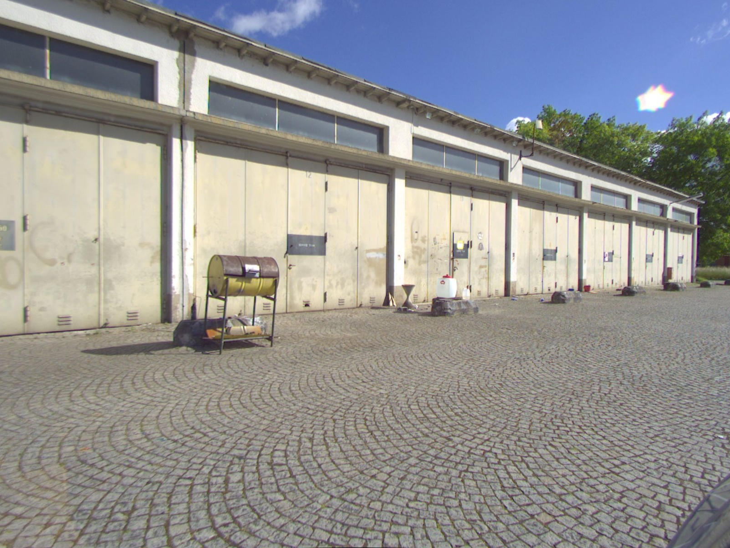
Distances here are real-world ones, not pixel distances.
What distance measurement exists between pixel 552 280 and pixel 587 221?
3817 mm

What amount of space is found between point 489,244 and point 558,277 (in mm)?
5167

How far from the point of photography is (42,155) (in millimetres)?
7366

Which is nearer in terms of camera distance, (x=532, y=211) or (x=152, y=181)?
(x=152, y=181)

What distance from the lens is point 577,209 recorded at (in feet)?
66.3

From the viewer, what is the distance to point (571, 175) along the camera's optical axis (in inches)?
773

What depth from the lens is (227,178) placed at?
9503 mm

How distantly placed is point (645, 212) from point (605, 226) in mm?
5062

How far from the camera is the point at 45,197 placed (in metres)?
7.43

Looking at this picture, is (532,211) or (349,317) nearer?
(349,317)

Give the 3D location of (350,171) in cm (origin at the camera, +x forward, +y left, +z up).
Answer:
(1166, 37, 254)

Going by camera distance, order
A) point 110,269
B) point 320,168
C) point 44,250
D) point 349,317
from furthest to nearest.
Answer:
1. point 320,168
2. point 349,317
3. point 110,269
4. point 44,250

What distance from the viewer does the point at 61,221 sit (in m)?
7.58

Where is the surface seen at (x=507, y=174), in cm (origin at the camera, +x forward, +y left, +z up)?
(1633, -513, 344)

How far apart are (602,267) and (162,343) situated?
21.1 meters

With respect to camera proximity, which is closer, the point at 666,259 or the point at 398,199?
the point at 398,199

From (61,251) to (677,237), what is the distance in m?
33.3

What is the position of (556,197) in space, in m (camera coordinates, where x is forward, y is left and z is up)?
(18.56, -7.82, 3.01)

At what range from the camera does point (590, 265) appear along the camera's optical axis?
69.1ft

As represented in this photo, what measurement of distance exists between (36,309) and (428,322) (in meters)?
7.07

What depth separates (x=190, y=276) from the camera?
8.90 m

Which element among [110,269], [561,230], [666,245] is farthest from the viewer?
[666,245]

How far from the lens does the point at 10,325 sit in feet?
23.6
